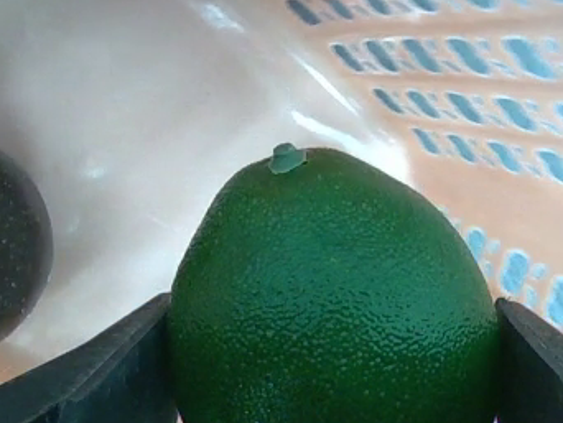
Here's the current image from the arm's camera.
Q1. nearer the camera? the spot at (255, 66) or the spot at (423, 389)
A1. The spot at (423, 389)

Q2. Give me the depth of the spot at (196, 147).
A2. 238 millimetres

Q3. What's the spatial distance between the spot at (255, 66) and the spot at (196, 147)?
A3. 36 millimetres

